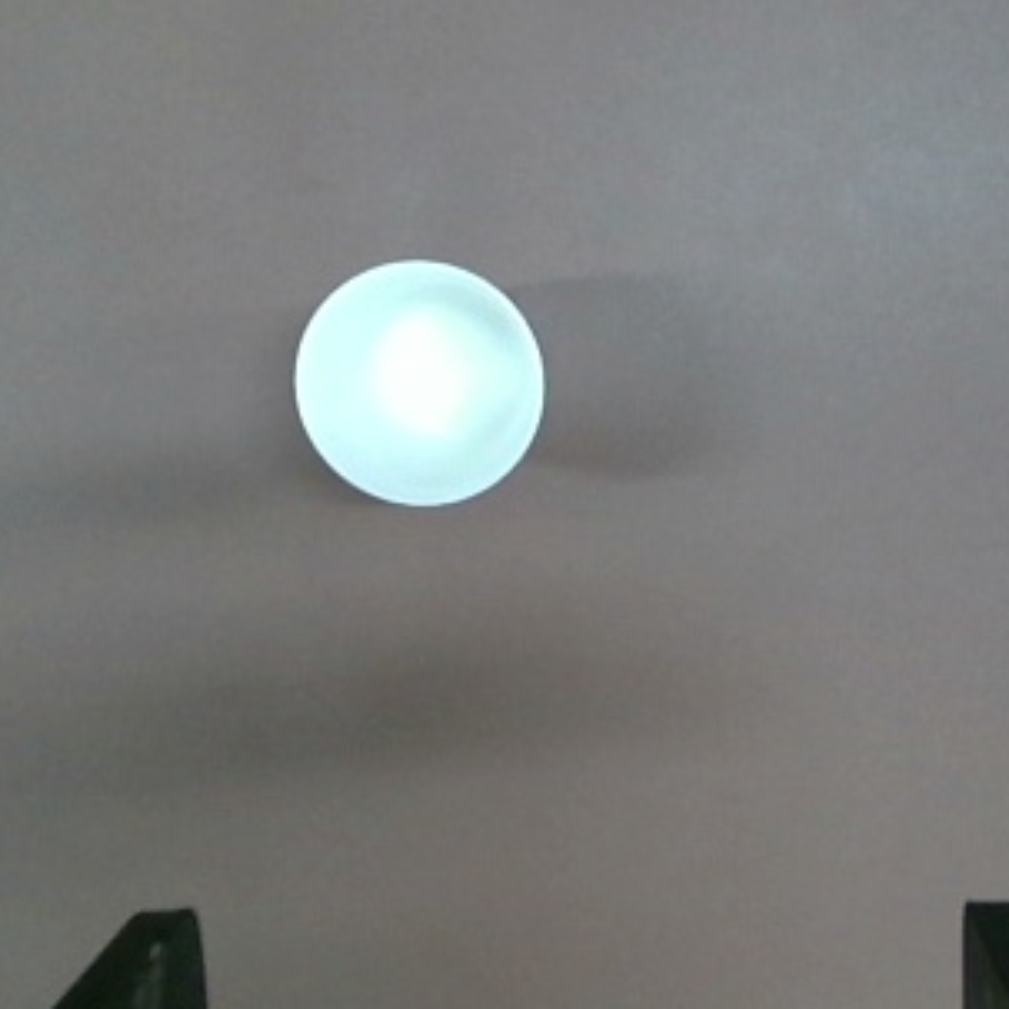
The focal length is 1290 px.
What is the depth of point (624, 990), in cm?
50.7
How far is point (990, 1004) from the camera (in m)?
0.134
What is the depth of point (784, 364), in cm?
47.9
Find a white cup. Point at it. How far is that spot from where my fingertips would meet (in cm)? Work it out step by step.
Where the fingertips would meet: pixel (582, 924), depth ≈ 16.4 cm
White cup: pixel (417, 357), depth ≈ 43.5 cm
Ahead = object depth - fingertip depth = 43.5 - 16.4 = 27.1 cm
Right of the fingertips ≈ -7.3 cm
Down from the fingertips ≈ -9.2 cm
Straight-line distance = √(ahead² + right² + down²) = √(27.1² + (-7.3)² + (-9.2)²) = 29.5 cm
